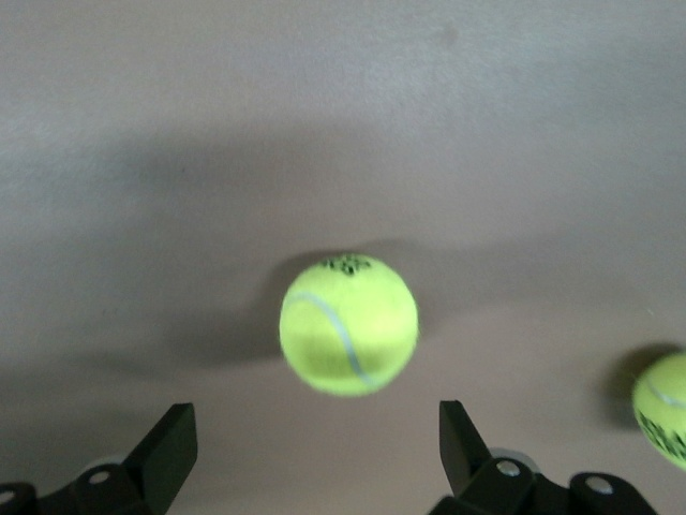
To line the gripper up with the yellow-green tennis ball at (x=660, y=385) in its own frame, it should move 19.1cm right and 2.0cm down.
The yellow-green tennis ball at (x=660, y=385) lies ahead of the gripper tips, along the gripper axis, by 6.7cm.
